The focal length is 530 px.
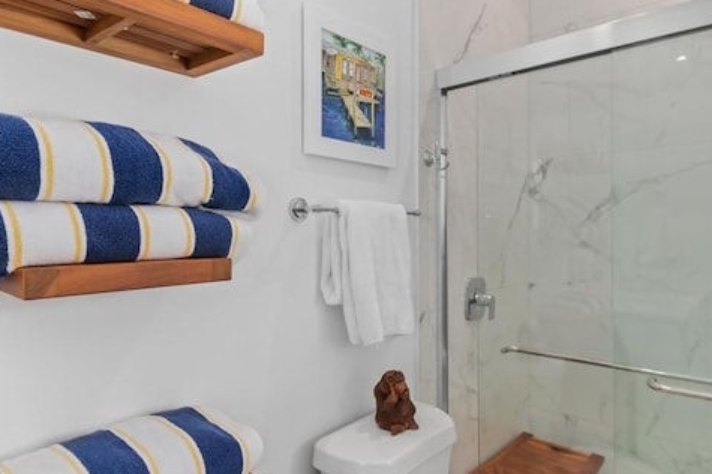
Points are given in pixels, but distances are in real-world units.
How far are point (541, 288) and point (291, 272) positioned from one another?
0.75m

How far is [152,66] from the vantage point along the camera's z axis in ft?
2.90

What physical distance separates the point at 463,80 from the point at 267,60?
2.09 feet

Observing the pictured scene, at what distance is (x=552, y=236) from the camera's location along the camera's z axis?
148cm

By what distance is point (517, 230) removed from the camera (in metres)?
1.52

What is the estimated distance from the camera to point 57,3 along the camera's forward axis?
669mm

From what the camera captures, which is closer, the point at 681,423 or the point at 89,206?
the point at 89,206

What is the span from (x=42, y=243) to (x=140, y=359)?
351 mm

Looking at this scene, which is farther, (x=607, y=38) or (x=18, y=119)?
(x=607, y=38)

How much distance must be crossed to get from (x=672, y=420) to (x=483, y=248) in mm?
613

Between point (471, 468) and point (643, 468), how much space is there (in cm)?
45

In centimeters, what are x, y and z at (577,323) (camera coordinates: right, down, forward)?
(59, 23, 147)

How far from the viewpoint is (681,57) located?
1224 mm

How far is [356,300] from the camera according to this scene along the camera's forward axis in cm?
119

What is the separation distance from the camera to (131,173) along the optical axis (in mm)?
678

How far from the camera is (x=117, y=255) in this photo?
67 cm

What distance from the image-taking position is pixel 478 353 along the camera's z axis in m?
1.60

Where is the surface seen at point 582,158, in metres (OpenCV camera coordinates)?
(0.58, -0.20, 1.41)

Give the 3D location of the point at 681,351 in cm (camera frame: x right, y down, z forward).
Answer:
(77, 27, 133)

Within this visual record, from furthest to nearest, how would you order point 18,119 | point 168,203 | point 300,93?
1. point 300,93
2. point 168,203
3. point 18,119

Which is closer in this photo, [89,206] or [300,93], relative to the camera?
[89,206]

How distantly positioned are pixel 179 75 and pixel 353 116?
18.8 inches

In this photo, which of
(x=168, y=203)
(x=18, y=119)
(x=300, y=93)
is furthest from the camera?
(x=300, y=93)
